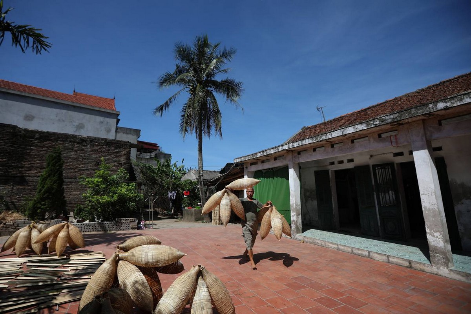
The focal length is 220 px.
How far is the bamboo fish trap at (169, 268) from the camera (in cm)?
286.7
